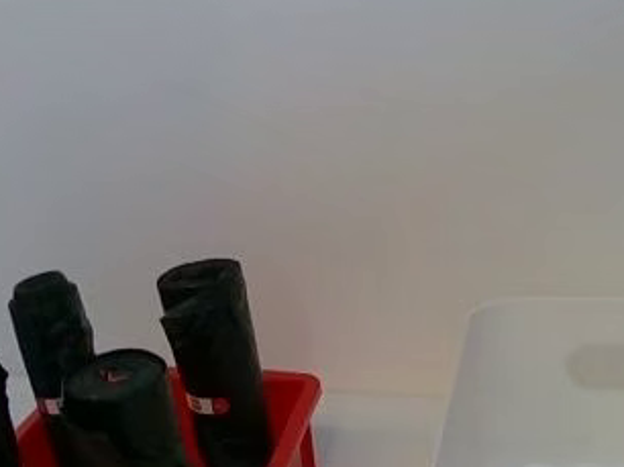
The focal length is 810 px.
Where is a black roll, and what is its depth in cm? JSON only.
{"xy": [202, 294], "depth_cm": 42.4}
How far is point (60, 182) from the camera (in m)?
0.611
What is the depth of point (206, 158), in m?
0.572
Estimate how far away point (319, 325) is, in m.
0.608
